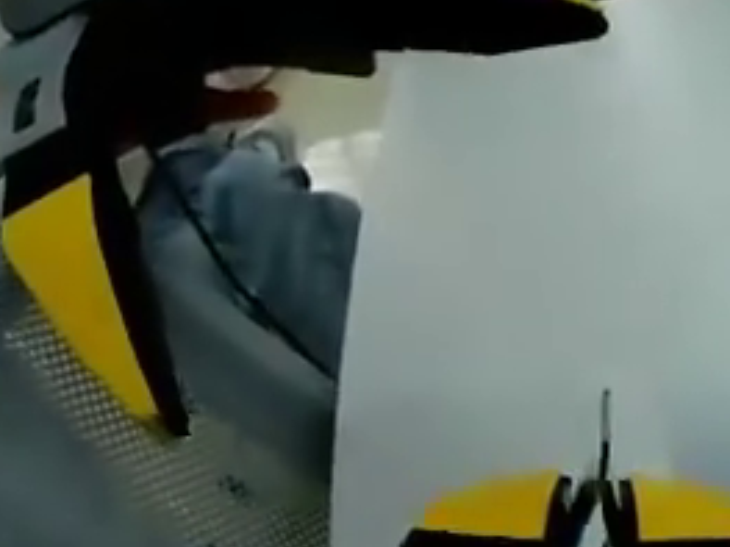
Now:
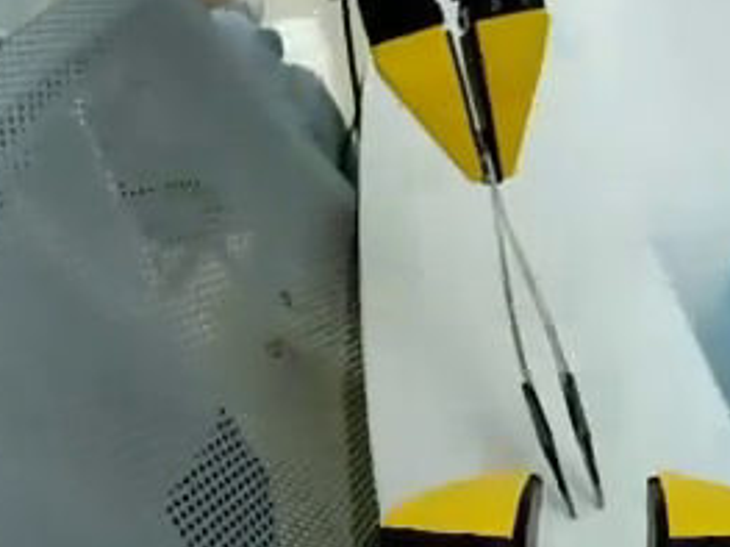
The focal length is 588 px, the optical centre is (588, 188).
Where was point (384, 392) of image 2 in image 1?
out of view
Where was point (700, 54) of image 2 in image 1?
out of view
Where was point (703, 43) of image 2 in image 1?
out of view
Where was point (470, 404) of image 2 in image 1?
out of view
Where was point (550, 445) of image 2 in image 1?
out of view
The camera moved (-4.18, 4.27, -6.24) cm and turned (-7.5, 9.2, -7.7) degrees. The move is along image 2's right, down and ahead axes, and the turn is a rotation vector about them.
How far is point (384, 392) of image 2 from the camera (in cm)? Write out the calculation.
In image 1: out of view, so can't triangulate
Estimated depth ≈ 19.3 cm
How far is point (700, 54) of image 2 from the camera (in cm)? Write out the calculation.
In image 1: out of view, so can't triangulate
Estimated depth ≈ 38.7 cm
